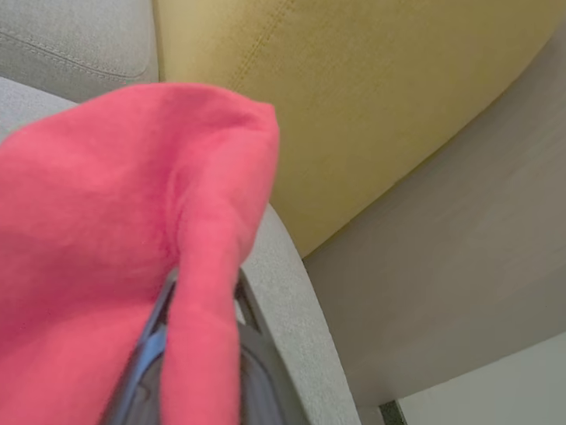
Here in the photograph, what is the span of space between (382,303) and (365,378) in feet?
0.47

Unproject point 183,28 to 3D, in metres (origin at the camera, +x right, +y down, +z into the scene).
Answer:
(-0.121, -0.226, 0.473)

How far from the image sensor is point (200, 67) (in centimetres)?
42.1

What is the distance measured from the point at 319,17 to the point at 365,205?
0.28 meters

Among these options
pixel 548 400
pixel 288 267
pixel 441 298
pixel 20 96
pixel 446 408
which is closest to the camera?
pixel 20 96

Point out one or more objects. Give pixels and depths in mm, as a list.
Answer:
- yellow backrest (326,51): 382 mm

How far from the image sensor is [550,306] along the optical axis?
0.50m

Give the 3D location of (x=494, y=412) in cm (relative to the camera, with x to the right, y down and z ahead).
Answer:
(31.3, 29.9, 61.2)

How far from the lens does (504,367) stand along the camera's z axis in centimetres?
61.8

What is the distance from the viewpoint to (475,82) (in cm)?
45.7

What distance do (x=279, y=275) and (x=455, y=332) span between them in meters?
0.32

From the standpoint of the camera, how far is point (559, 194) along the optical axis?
0.44 m

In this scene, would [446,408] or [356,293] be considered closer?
[356,293]

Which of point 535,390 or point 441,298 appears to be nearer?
point 441,298

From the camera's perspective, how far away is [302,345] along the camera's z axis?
249 millimetres

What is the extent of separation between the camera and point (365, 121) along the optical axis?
45.3 cm

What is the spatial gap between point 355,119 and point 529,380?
45.0cm

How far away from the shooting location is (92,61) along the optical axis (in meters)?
0.38
